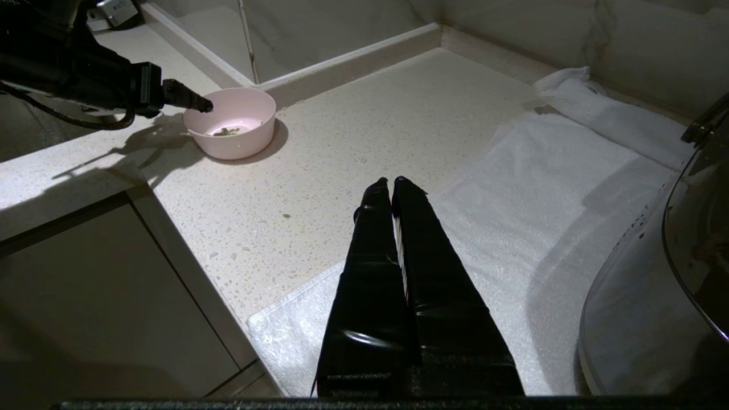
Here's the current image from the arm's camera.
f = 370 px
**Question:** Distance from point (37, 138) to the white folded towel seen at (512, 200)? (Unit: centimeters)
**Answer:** ~65 cm

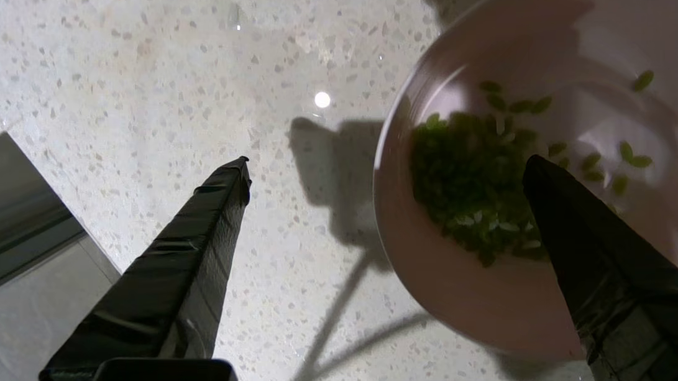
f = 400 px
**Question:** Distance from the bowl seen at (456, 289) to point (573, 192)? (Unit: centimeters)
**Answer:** ~6 cm

